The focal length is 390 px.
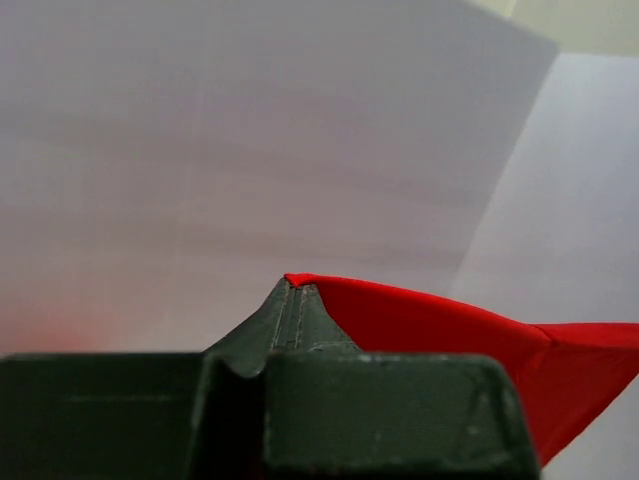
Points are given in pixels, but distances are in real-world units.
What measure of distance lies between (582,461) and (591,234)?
49.2cm

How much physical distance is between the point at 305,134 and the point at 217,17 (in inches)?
10.59

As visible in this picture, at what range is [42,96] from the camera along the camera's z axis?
25.02 inches

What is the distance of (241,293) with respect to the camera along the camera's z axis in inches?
37.28

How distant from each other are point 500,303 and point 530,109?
0.52m

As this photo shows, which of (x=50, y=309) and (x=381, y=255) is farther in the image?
(x=381, y=255)

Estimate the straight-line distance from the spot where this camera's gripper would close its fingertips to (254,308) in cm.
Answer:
85.5

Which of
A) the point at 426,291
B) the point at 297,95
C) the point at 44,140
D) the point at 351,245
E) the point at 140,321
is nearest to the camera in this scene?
the point at 44,140

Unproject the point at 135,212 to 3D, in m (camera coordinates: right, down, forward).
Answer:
(-0.350, -0.062, 0.773)

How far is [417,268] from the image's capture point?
1127mm

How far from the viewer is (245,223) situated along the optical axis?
2.853ft

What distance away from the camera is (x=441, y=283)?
1194 millimetres

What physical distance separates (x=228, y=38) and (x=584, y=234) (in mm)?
860

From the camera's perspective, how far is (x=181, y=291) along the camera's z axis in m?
0.89

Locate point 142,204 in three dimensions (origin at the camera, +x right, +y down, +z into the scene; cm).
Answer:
(-33.5, -7.8, 77.1)

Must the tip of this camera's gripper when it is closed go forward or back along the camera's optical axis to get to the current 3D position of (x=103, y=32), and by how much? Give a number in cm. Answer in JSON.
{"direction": "forward", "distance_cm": 47.8}

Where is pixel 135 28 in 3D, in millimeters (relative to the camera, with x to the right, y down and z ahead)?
(-291, -355, 640)

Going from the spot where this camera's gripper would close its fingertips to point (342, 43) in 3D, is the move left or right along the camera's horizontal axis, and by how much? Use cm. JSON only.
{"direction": "right", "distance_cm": 6.7}

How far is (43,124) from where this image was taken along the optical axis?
2.142 ft

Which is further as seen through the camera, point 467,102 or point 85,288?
point 467,102

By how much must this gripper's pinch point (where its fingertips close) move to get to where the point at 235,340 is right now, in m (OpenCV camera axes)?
(-0.012, 0.005, -0.062)

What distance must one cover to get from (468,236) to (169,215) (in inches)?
32.60

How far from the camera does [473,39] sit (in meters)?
0.87

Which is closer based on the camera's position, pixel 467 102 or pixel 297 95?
pixel 297 95

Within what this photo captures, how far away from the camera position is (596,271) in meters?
0.85

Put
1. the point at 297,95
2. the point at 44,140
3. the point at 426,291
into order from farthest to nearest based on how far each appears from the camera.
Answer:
the point at 426,291
the point at 297,95
the point at 44,140

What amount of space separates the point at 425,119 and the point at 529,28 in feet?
1.05
